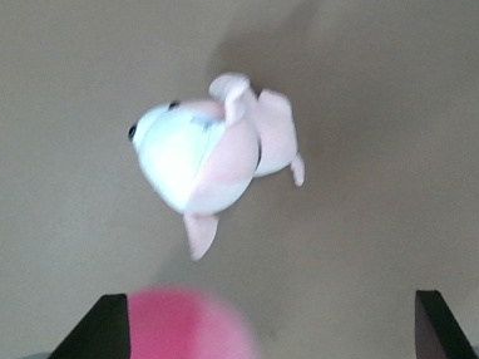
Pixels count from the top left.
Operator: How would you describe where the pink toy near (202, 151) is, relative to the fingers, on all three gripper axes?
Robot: Should be 0.071 m to the left, 0.008 m up and 0.241 m forward.
